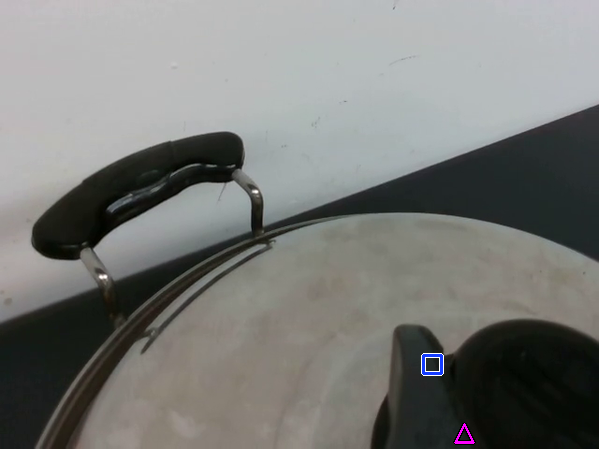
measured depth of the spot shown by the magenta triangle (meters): 0.07
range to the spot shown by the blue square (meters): 0.09
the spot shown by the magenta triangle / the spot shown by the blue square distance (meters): 0.02
